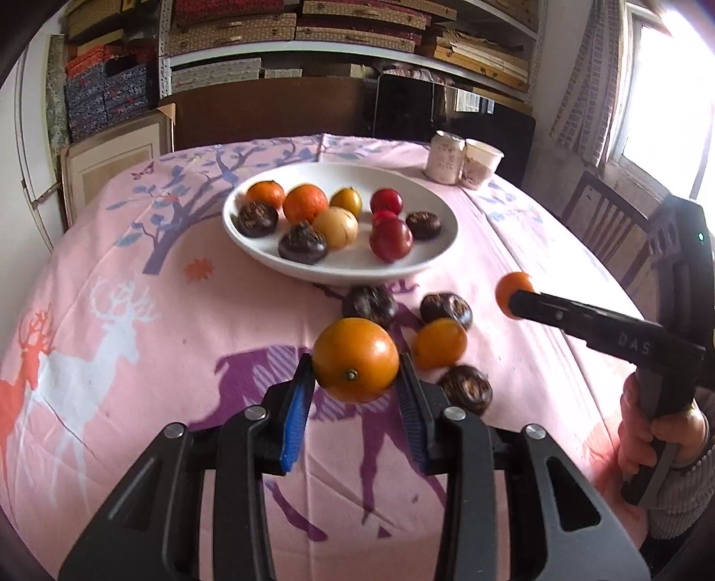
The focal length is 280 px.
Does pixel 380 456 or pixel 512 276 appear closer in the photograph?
pixel 380 456

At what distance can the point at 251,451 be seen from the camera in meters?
0.062

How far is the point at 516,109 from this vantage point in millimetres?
1082

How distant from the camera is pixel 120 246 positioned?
0.243 m

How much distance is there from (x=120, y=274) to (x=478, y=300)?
0.375m

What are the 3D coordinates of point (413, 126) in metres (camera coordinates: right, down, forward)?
(0.265, -0.746, 1.040)

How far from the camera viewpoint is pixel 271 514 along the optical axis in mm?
111

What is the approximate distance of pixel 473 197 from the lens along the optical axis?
42.4 cm

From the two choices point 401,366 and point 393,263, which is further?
point 393,263

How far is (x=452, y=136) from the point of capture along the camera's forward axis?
419mm

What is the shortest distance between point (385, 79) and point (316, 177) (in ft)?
2.944

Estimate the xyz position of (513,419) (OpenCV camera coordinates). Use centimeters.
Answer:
(11.9, 9.3, 16.3)

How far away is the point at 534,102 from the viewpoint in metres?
1.052

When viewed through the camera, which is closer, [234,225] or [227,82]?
[234,225]

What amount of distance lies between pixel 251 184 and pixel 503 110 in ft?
4.633

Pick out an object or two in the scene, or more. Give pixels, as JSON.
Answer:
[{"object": "wooden chair", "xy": [603, 224]}, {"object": "white oval bowl", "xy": [425, 264]}]

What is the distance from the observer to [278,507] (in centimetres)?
11.5

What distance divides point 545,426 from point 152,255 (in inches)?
16.06
